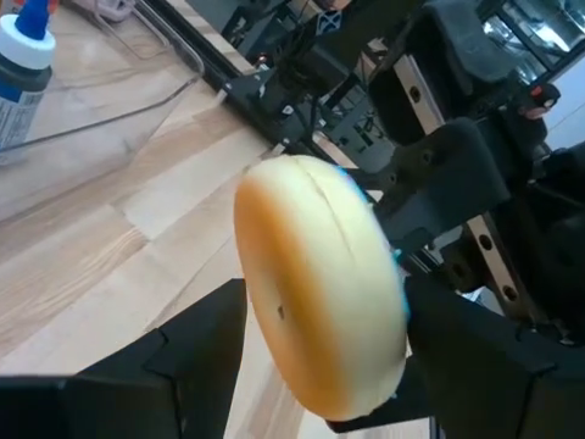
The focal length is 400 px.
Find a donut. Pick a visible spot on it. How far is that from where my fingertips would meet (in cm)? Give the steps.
Where the fingertips would meet: pixel (330, 292), depth ≈ 11.0 cm
Donut: pixel (319, 267), depth ≈ 8.5 cm
Ahead = object depth − fingertip depth = 8.5 − 11.0 = -2.5 cm
Right of the fingertips ≈ -0.4 cm
Down from the fingertips ≈ -1.0 cm
Straight-line distance = √(ahead² + right² + down²) = √((-2.5)² + (-0.4)² + (-1.0)²) = 2.7 cm
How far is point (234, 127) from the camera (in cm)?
55.0
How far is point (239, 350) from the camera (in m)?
0.10
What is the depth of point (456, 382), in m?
0.08
